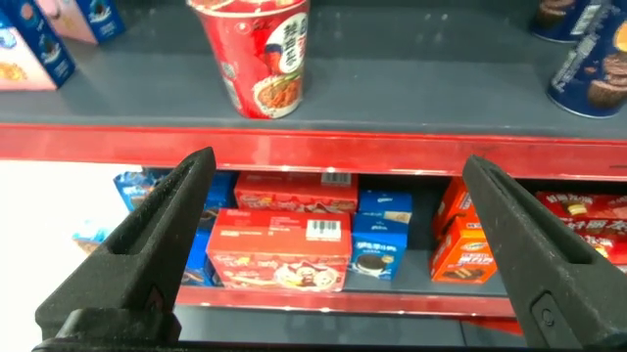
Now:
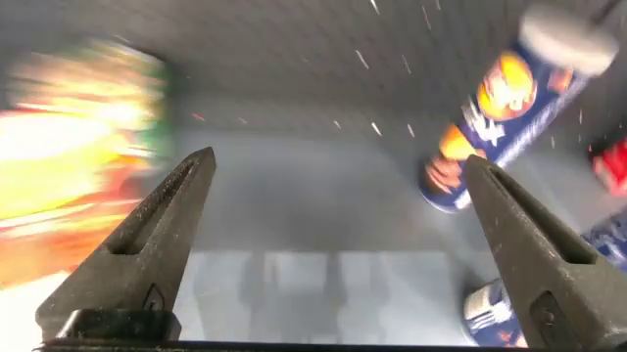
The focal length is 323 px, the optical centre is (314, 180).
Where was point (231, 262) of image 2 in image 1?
[378, 65]
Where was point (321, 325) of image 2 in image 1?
[459, 98]
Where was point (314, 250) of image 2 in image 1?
[445, 61]
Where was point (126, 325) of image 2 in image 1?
on the gripper
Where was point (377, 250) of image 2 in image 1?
[502, 62]
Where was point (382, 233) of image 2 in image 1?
[505, 54]
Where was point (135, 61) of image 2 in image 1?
out of view
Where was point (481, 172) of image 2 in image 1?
on the gripper
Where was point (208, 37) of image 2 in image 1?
out of view
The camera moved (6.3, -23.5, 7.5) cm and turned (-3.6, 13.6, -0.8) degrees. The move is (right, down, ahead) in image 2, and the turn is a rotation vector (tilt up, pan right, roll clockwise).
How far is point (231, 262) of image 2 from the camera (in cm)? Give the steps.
Match in image 1: (378, 65)
Lens distortion: small
With the camera's turn undone = (378, 65) rotated by (3.6, -13.6, 0.8) degrees = (303, 44)
Parallax in y = 44 − 262 = -218 px
Pixels from centre = 44 − 180 = -136 px
Depth = (focal length × move down − pixels from centre × move ahead) / parallax = (323 × (-23.5) − (-136) × 7.5) / (-218) = (-7590.5 − (-1020)) / (-218) = -6570.5 / (-218) = 30.1 cm
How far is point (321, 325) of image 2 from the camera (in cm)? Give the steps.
Match in image 1: (459, 98)
Lens distortion: small
With the camera's turn undone = (459, 98) rotated by (3.6, -13.6, 0.8) degrees = (377, 84)
Parallax in y = 84 − 325 = -241 px
Pixels from centre = 84 − 180 = -96 px
Depth = (focal length × move down − pixels from centre × move ahead) / parallax = (323 × (-23.5) − (-96) × 7.5) / (-241) = (-7590.5 − (-720)) / (-241) = -6870.5 / (-241) = 28.5 cm
